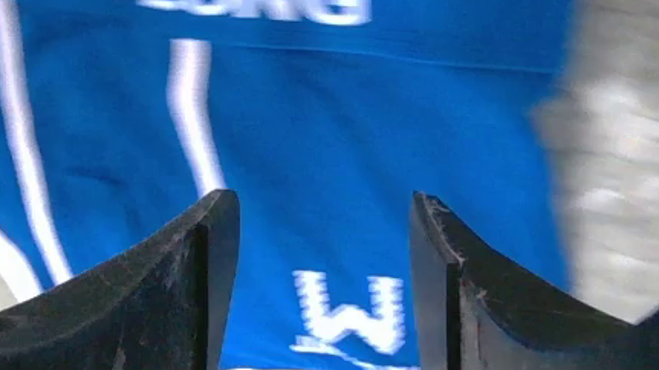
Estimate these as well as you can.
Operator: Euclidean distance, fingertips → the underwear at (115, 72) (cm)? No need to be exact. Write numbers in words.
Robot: thirteen centimetres
